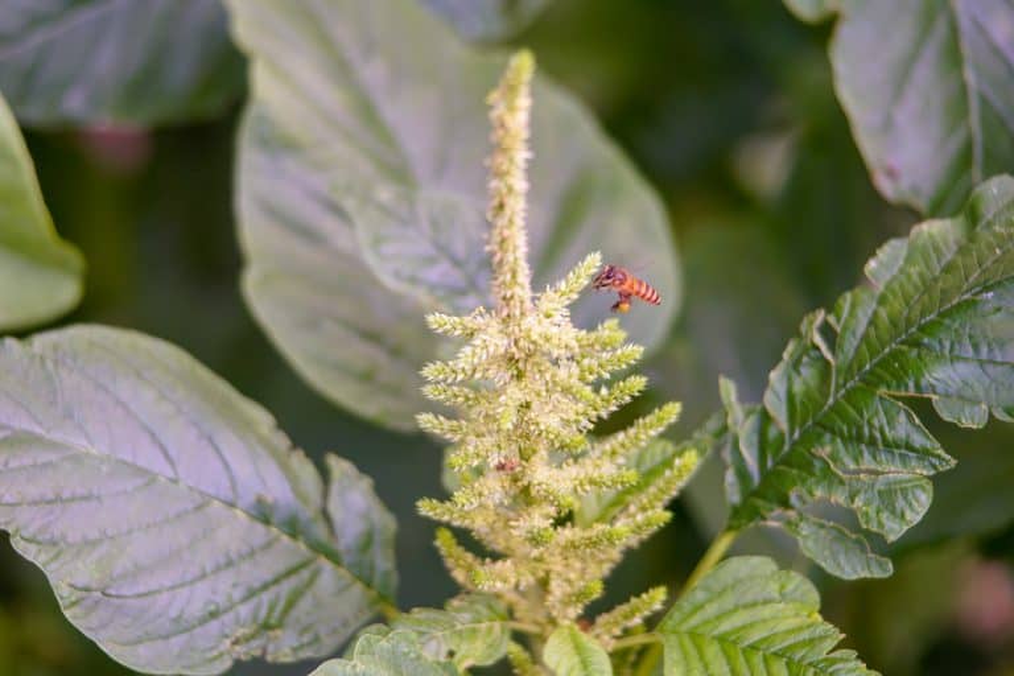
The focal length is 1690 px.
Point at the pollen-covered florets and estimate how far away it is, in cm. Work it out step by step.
Pixel: (544, 423)
Opposite edges: (508, 66), (568, 621)
Size in pixels = √((568 - 508)² + (621 - 66)²) = 558 px
Physical size ≈ 9.7 cm
Depth = focal length × physical size / size in pixels = 1690 × 9.7 / 558 = 29.4 cm
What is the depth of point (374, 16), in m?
0.438
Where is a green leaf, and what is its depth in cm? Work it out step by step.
Pixel: (461, 630)
Opposite edges: (392, 626), (510, 633)
Size in pixels = √((510 - 392)² + (633 - 626)²) = 118 px
Physical size ≈ 2.2 cm
Depth = focal length × physical size / size in pixels = 1690 × 2.2 / 118 = 31.5 cm
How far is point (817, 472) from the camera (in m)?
0.329
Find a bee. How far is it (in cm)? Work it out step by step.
Pixel: (625, 287)
Opposite edges: (596, 276), (660, 301)
Size in pixels = √((660 - 596)² + (301 - 276)²) = 69 px
Physical size ≈ 1.4 cm
Depth = focal length × physical size / size in pixels = 1690 × 1.4 / 69 = 34.3 cm
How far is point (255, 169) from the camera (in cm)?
41.4
